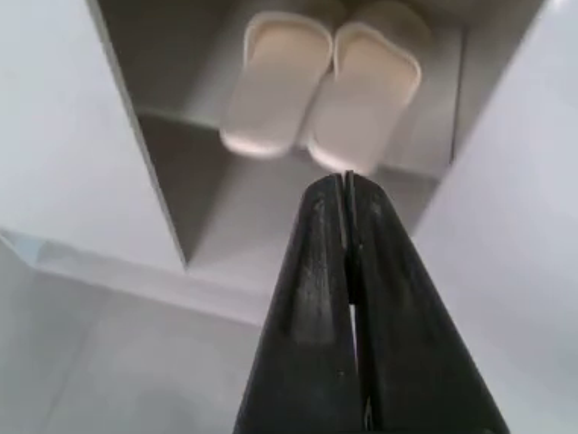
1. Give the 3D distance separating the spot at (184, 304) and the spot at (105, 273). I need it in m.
0.134
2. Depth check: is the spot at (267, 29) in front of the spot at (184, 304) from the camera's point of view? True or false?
True
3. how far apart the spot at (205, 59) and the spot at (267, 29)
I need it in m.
0.071
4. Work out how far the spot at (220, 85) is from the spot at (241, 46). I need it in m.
0.052
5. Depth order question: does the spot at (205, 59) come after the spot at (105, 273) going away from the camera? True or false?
False
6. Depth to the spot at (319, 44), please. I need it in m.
0.490
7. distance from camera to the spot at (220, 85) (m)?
0.499
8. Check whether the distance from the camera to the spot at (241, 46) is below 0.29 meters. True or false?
False
